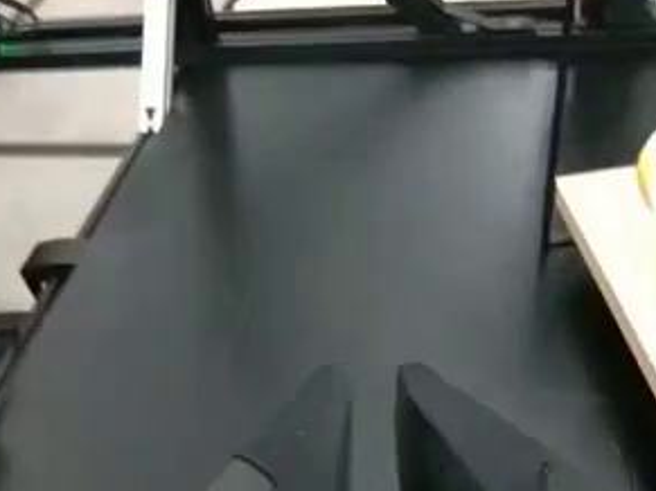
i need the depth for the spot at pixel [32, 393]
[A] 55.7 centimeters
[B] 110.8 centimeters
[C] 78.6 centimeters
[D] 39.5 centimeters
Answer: [D]
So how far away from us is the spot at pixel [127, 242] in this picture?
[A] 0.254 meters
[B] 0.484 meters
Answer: [B]
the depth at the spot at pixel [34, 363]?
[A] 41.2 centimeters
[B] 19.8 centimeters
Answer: [A]
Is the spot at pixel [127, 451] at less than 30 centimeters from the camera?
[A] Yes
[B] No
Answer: [B]
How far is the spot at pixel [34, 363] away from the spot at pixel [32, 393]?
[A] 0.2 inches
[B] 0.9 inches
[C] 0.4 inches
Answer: [B]
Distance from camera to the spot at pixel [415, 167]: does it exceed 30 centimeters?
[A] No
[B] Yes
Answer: [B]
